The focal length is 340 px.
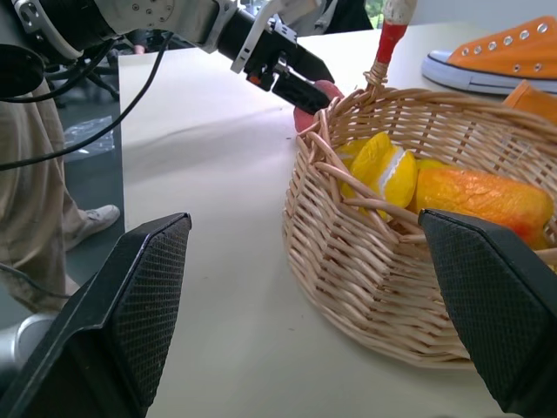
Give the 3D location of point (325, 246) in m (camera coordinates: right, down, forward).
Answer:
(0.029, 0.021, 0.192)

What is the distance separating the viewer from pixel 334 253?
0.619ft

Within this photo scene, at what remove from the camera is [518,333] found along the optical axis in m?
0.062

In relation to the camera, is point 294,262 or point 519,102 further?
point 519,102

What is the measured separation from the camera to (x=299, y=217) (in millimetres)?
218

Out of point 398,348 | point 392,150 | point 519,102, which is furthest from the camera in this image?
point 519,102

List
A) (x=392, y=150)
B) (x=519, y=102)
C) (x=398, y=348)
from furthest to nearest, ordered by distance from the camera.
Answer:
(x=519, y=102)
(x=392, y=150)
(x=398, y=348)

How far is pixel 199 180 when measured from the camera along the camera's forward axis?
0.338 m

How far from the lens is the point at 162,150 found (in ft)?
1.250

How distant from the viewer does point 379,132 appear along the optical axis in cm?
27.0

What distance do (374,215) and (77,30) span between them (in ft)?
0.919

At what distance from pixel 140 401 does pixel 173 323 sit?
2.1 centimetres

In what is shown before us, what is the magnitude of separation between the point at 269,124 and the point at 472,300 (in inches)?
14.43

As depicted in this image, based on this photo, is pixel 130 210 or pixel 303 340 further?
pixel 130 210

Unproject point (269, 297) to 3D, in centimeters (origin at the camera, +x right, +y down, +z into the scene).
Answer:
(-0.3, 6.1, 23.8)

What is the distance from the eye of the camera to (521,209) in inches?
8.61

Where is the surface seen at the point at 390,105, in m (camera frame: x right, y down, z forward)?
(0.094, -0.084, 0.278)

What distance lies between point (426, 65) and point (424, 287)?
49.6cm

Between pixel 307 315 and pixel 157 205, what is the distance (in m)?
0.172

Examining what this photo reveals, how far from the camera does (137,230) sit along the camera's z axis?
0.253 feet

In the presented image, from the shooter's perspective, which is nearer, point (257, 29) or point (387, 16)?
point (387, 16)

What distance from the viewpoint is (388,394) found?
188 mm

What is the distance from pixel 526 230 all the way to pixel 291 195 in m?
0.154
